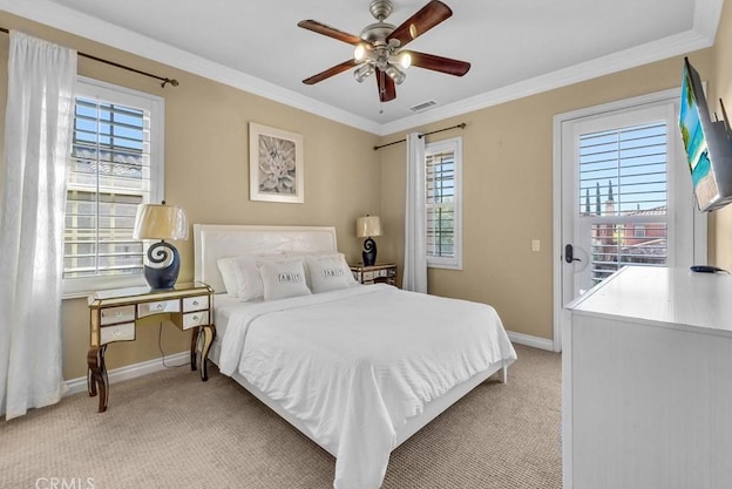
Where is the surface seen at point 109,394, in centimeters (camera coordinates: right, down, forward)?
(-195, 114, 252)

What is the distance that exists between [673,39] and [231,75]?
12.9ft

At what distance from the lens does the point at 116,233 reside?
107 inches

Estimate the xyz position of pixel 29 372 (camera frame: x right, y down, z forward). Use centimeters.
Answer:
(-229, 87, 226)

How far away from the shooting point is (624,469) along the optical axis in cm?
85

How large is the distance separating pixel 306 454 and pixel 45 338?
2019 millimetres

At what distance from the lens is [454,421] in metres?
2.17

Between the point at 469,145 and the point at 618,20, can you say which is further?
the point at 469,145

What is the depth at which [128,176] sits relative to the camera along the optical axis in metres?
2.78

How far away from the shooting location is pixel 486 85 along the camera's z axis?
3.59m

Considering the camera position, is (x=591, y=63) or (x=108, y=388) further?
(x=591, y=63)

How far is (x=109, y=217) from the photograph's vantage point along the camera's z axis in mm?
2693

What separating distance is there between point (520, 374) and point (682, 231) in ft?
5.86

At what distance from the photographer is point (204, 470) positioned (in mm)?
1721

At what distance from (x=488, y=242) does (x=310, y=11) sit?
2914 millimetres

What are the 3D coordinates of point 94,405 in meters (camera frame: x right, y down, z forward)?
(-1.94, 1.15, 2.37)

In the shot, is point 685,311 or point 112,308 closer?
point 685,311

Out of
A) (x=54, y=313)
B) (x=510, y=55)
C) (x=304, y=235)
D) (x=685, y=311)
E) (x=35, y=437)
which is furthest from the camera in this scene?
(x=304, y=235)

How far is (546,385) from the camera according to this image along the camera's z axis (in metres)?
2.66

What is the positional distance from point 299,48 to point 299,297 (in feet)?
7.18

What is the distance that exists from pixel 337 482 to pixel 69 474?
1398 mm

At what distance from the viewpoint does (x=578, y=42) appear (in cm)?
281

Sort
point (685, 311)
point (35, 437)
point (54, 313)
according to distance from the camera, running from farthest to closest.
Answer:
1. point (54, 313)
2. point (35, 437)
3. point (685, 311)
